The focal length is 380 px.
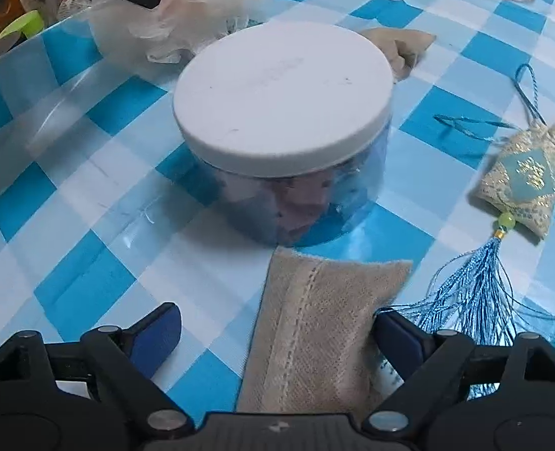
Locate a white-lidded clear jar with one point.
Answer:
(281,105)

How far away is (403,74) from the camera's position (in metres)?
0.24

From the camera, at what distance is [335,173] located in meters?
0.14

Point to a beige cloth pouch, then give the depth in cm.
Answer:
[317,332], 15.1 cm

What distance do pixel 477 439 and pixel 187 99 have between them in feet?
0.51

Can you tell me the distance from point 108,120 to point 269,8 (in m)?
0.19

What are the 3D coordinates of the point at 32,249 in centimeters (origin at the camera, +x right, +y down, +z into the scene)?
(-16.1, 1.6, 20.9)

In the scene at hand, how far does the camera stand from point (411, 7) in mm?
299

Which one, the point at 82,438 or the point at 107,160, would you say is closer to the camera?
the point at 82,438

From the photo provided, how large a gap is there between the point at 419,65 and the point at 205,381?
253 mm

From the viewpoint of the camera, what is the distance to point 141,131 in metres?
0.25

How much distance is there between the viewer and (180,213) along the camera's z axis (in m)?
0.21

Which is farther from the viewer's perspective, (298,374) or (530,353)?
(298,374)

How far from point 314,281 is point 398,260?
0.04 m

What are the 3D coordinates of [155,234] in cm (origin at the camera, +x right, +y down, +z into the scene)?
(-6.8, 0.5, 20.1)

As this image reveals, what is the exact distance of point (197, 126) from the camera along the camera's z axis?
0.14 meters

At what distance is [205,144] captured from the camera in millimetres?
137

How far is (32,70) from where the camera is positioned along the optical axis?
9.73 inches

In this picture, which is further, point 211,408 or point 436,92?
point 436,92
